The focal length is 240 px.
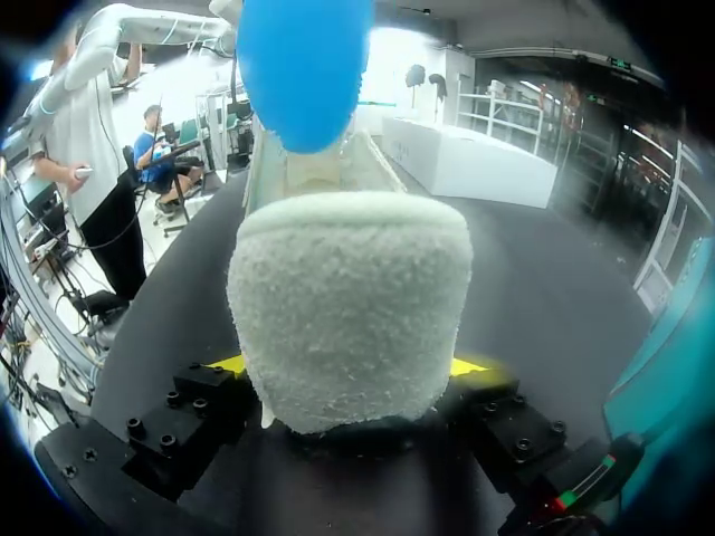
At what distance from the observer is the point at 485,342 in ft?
0.460

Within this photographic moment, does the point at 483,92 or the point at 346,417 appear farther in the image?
the point at 483,92

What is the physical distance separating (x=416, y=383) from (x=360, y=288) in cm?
3.7

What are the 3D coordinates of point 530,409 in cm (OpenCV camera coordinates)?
(5.9, 4.6, 5.0)

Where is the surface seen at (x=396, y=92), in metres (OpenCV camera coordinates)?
(0.854, -3.314, 3.383)

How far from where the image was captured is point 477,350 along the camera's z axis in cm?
13.6

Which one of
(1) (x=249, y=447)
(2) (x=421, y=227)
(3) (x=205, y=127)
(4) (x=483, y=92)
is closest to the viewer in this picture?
(2) (x=421, y=227)

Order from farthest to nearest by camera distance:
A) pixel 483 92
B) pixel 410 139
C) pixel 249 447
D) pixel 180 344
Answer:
pixel 483 92
pixel 410 139
pixel 180 344
pixel 249 447

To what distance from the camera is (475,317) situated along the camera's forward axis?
0.517ft

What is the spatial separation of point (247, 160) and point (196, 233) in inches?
90.55

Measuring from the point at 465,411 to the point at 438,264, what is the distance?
5.3 cm

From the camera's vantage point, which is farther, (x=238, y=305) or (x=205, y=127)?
(x=205, y=127)

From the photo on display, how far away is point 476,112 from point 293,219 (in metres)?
5.121

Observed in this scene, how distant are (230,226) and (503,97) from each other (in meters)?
4.453

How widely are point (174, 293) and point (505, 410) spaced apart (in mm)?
244

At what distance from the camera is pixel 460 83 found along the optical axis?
3256mm

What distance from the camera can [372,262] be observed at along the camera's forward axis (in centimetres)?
5.0

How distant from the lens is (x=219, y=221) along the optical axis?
27.5cm

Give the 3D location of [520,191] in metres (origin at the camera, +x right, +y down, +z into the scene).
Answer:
(0.316, -0.148, 0.336)

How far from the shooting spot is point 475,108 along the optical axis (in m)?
3.323

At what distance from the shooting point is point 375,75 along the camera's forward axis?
3142 millimetres

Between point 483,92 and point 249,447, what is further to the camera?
point 483,92

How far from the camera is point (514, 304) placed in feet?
0.544
